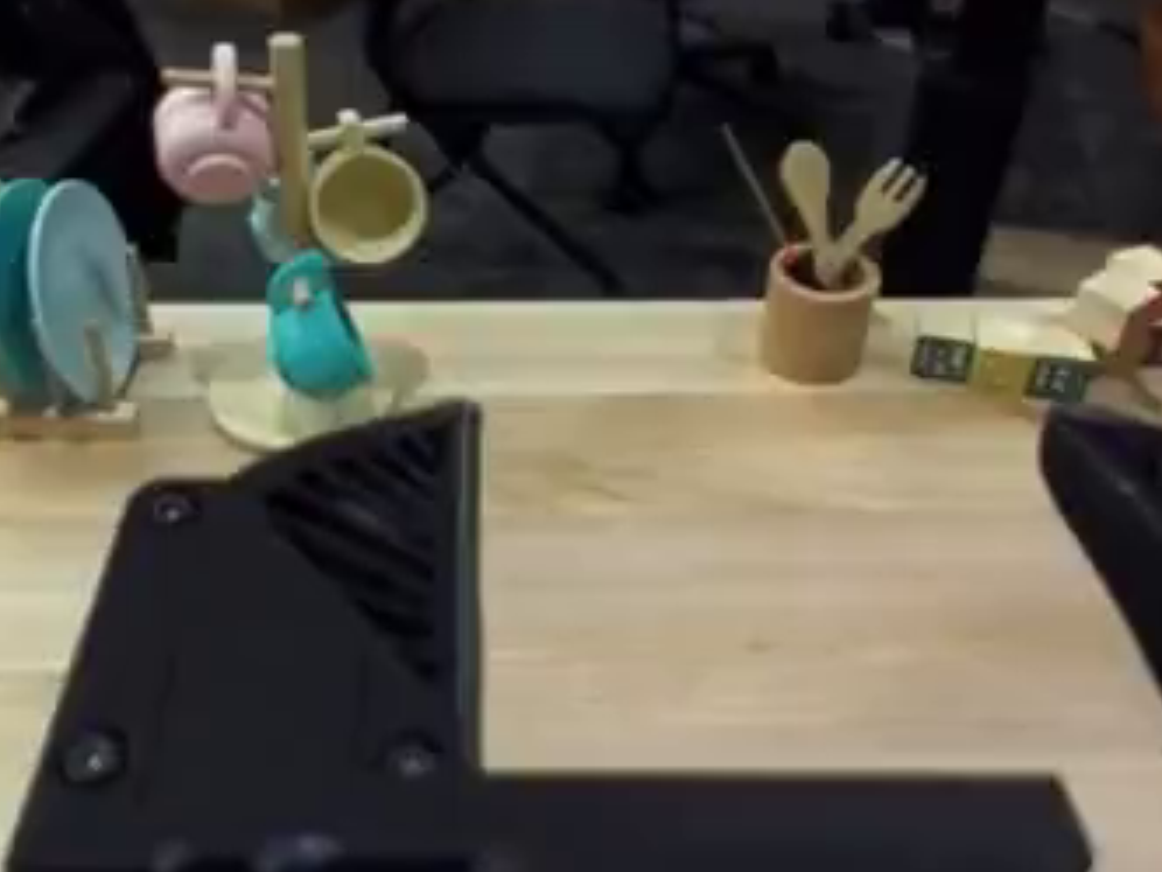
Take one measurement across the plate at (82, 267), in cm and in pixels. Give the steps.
Physical size ~ 11.4 cm
Edges: (68, 184), (95, 399)
Apparent size = sqrt((95 - 68)**2 + (399 - 184)**2) = 217 px
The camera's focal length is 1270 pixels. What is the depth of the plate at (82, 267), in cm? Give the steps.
Distance from the camera = focal length * physical size / apparent size = 1270 * 11.4 / 217 = 66.7 cm
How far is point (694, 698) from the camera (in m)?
0.549
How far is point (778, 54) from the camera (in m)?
3.188
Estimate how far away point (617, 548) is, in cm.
61.8
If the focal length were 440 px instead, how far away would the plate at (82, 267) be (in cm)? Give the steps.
Distance from the camera = focal length * physical size / apparent size = 440 * 11.4 / 217 = 23.1 cm
